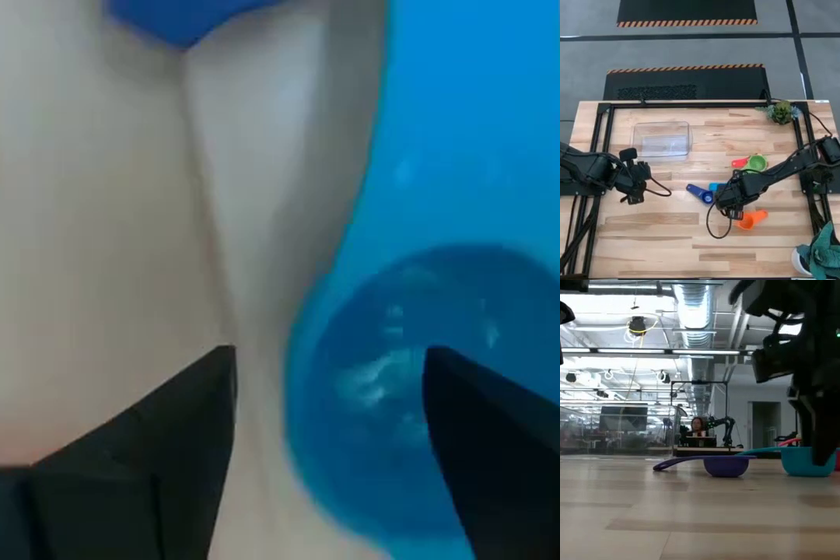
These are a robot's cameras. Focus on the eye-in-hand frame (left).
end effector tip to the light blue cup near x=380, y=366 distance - 0.01 m
